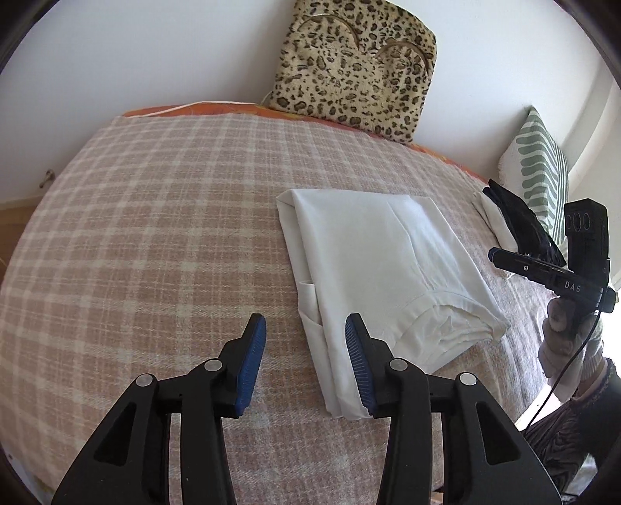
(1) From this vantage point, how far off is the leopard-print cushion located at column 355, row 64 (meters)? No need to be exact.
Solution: Looks like 0.37 meters.
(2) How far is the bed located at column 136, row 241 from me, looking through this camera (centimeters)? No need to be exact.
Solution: I'd say 17 centimeters.
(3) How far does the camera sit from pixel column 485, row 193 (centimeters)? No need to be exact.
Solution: About 39 centimeters.
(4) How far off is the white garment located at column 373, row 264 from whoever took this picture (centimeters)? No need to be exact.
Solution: The depth is 18 centimeters.
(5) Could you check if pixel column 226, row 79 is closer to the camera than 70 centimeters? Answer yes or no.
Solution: Yes.
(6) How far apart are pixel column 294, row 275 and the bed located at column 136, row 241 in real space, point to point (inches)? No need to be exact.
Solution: They're about 6 inches apart.
